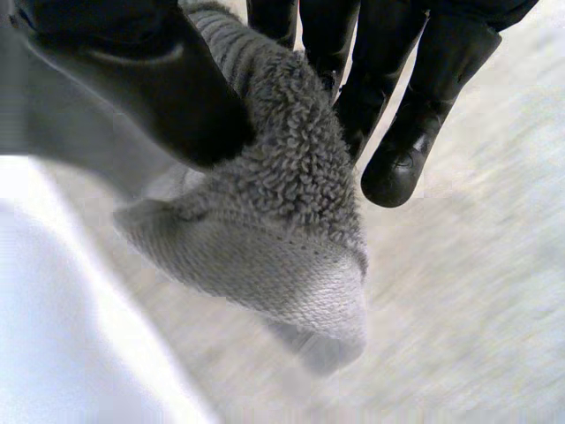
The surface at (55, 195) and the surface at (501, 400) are 0.889 m apart.
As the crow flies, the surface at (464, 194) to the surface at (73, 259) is 0.687 m.
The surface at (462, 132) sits 0.590 m from the camera.
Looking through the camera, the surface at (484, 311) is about 0.543 m away.
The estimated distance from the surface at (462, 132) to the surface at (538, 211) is 0.173 m.
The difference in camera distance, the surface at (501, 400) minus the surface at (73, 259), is -0.097 m.
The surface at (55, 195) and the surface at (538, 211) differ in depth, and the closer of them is the surface at (538, 211).
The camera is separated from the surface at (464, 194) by 0.575 m.
